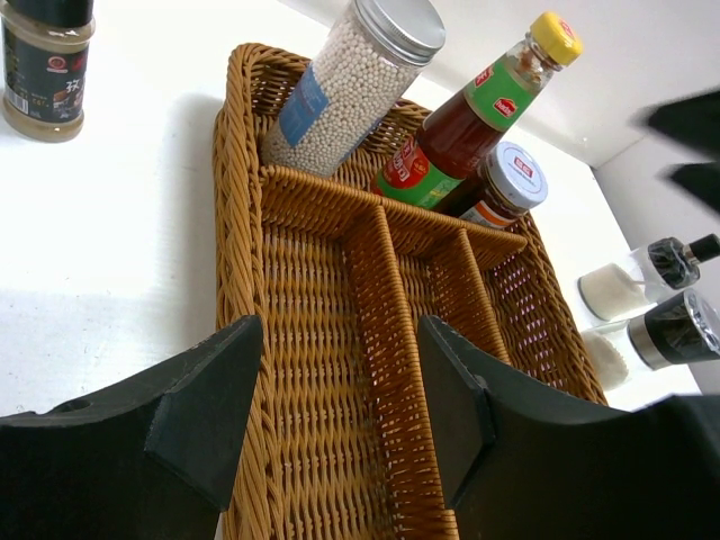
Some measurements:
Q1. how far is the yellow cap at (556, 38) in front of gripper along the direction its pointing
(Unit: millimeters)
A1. roughly 182 millimeters

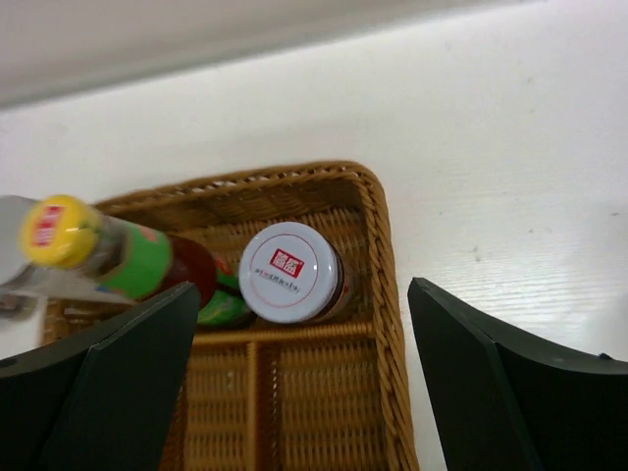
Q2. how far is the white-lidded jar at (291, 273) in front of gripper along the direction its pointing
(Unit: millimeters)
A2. roughly 52 millimeters

